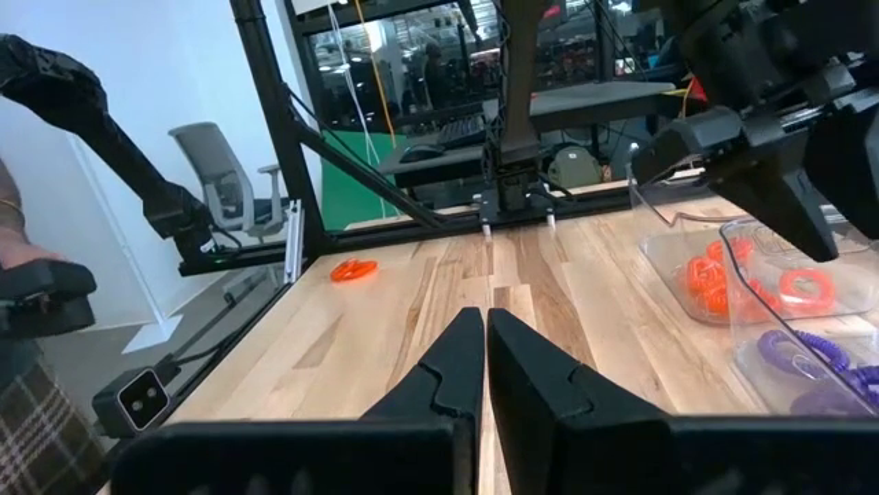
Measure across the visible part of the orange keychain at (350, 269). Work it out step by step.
True size ≈ 7.1 cm
Edge pixels: (333, 271), (377, 266)
Apparent size = √((377 - 333)² + (271 - 266)²) = 44 px
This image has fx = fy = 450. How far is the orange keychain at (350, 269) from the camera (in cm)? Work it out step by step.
Depth = focal length × true size / apparent size = 450 × 7.1 / 44 = 72.6 cm
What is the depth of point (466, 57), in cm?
336.2
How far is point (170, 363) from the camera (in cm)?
44.5
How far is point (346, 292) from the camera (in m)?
0.64
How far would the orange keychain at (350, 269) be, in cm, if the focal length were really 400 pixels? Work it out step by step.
Depth = focal length × true size / apparent size = 400 × 7.1 / 44 = 64.5 cm
